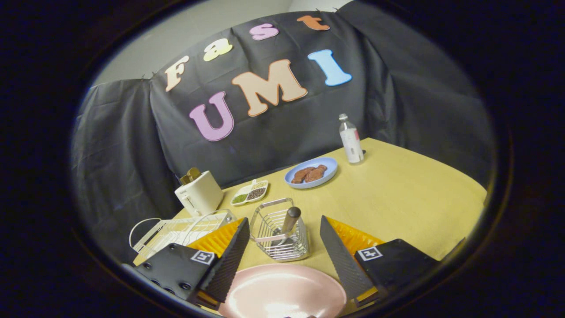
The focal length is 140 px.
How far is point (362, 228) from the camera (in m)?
0.22
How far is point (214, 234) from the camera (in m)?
0.10
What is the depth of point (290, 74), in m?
0.67
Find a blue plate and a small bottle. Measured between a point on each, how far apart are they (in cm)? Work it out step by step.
Blue plate: at (328, 161), depth ≈ 54.7 cm
Small bottle: at (348, 130), depth ≈ 43.3 cm
Offset across the image ≈ 12.0 cm
Depth offset = 54.7 - 43.3 = 11.4 cm
Total distance = √(offset across the image² + depth offset²) = √(12.0² + 11.4²) = 16.6 cm
